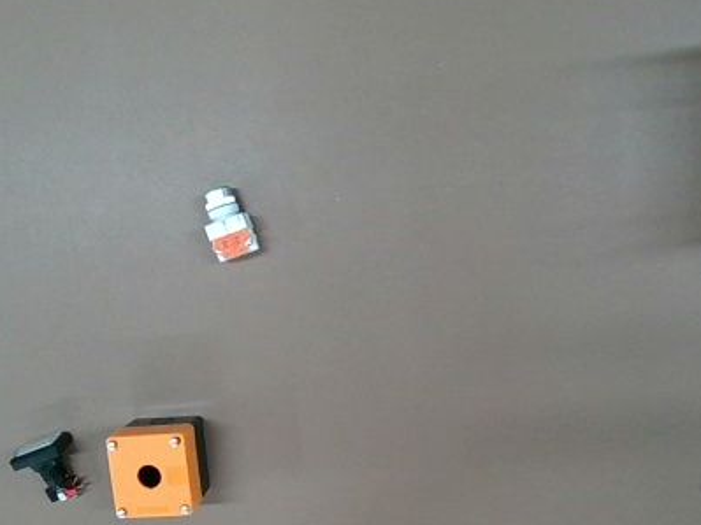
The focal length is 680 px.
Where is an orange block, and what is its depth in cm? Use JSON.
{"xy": [157, 455], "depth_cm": 60.4}
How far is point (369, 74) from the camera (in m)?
0.606
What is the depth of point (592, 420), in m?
0.651
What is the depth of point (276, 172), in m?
0.622
